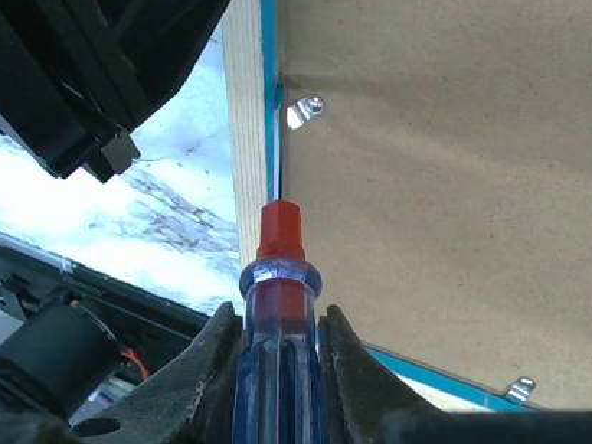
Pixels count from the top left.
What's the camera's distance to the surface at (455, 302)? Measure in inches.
Around 8.7 in
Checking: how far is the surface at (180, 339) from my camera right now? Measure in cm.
Around 33.8 cm
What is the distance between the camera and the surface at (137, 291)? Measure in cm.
Around 34.9 cm
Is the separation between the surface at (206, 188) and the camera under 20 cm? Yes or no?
No
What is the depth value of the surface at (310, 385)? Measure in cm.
Around 11.3 cm
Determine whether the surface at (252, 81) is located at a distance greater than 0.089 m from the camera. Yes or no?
Yes
